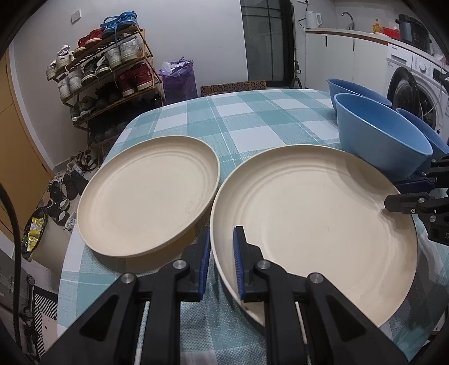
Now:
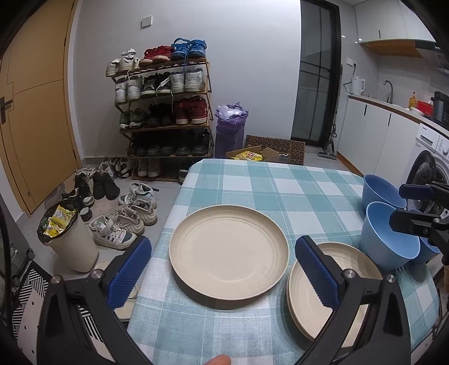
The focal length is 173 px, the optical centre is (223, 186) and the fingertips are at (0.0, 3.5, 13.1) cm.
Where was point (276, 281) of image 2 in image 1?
[199, 213]
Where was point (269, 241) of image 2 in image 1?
[199, 166]
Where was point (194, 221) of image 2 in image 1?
[111, 172]
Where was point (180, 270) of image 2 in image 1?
[87, 235]
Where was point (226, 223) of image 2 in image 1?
[148, 162]
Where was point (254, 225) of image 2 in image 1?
[180, 153]
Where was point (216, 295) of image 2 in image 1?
[125, 254]
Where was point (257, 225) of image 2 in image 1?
[184, 153]
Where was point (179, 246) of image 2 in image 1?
[93, 205]
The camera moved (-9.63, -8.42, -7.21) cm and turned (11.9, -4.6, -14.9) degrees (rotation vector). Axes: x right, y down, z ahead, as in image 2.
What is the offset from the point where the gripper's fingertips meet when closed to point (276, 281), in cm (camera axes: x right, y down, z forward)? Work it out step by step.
Match in image 1: (199, 213)
Lens distortion: too large to triangulate
Depth by eye ~ 20.9 cm
Right of the camera ~ 7.6 cm
Down from the camera ~ 13.4 cm
Offset = (right, down, depth) - fingertips = (7.6, 13.4, 20.9) - (0.0, 3.5, 13.1) = (7.6, 9.9, 7.8) cm
Would closing now pinch that exact spot? no
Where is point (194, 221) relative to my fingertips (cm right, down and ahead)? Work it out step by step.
Match in image 1: (111, 172)
Lens distortion: too large to triangulate
Depth by eye ~ 32.0 cm
Right of the camera ~ -5.6 cm
Down from the camera ~ 6.7 cm
Offset = (right, down, depth) - fingertips = (-5.6, 6.7, 32.0) - (0.0, 3.5, 13.1) = (-5.6, 3.2, 18.9) cm
Would closing now pinch that exact spot? no
